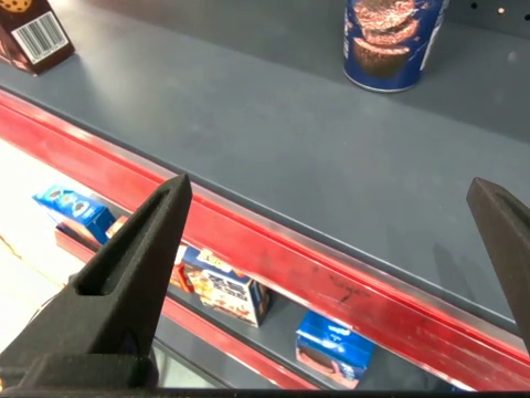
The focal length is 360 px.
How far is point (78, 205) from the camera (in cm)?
46.9
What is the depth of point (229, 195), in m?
0.22
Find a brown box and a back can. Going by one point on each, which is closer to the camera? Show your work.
Brown box: pixel (10, 29), depth ≈ 26.5 cm
Back can: pixel (392, 27), depth ≈ 23.9 cm
Compare the depths: 23.9 < 26.5
Closer to the camera: back can
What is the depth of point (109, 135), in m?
0.25
